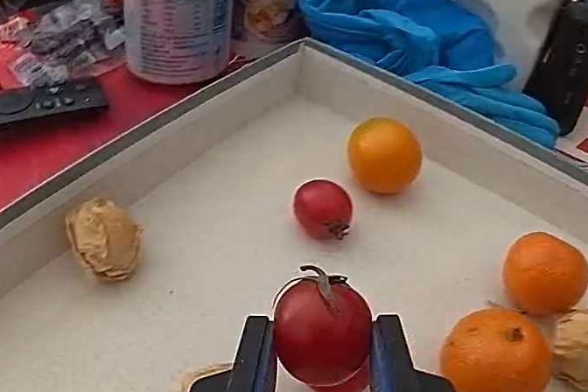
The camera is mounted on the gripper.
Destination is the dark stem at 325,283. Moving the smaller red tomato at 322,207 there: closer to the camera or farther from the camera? closer
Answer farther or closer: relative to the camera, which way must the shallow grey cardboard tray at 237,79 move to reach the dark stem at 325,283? closer
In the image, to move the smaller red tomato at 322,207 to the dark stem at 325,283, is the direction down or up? down
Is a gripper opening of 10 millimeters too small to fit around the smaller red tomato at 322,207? yep
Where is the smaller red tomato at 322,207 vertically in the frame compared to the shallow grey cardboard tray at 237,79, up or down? down
